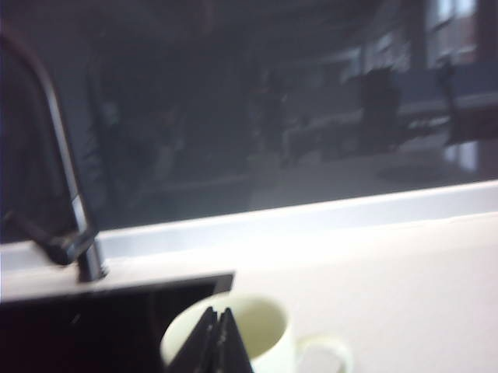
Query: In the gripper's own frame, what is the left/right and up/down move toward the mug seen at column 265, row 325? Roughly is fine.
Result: Right by 0.02 meters, down by 0.15 meters.
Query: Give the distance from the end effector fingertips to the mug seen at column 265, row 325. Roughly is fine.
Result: 0.19 meters.
